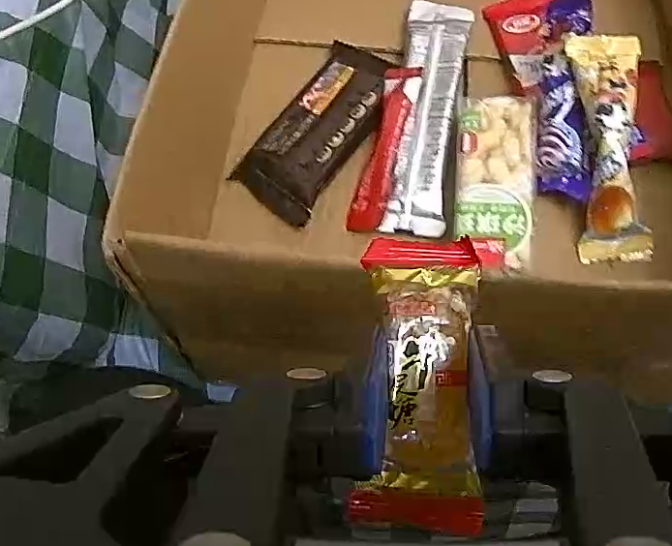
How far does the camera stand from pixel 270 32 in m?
0.44

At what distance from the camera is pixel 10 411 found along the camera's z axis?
0.35 m

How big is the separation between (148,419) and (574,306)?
195mm

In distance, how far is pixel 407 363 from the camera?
0.15m

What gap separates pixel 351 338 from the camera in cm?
30.2

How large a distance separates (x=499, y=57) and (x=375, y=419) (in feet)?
1.17

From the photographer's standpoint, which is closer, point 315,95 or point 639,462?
point 639,462

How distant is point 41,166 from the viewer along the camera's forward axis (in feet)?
1.08

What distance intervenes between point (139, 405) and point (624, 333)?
0.724 ft

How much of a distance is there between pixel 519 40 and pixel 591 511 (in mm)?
386

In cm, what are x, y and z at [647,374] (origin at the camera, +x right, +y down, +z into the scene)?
(13.9, 4.9, 30.3)

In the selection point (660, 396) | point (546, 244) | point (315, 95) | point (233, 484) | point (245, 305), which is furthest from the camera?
point (315, 95)

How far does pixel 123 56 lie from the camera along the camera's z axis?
421 mm

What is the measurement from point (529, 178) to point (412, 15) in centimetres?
14.2

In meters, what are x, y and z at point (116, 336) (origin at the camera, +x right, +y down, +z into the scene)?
(-0.121, 0.037, 0.384)

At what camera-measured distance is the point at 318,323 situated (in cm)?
29.2

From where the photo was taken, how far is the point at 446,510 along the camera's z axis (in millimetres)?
141

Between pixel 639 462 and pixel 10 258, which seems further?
pixel 10 258

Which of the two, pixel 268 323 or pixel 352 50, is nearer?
pixel 268 323

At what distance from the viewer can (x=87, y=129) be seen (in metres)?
0.37

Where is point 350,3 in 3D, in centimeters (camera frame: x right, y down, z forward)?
(0.7, -17.4, 44.5)

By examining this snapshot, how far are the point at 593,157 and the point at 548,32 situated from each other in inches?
3.07

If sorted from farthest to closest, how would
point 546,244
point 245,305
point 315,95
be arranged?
point 315,95
point 546,244
point 245,305
